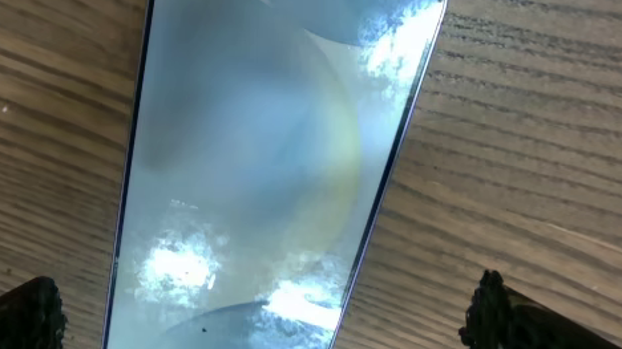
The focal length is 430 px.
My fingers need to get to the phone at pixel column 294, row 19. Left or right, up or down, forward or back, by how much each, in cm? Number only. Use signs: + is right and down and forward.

(0.6, -5.4, 4.3)

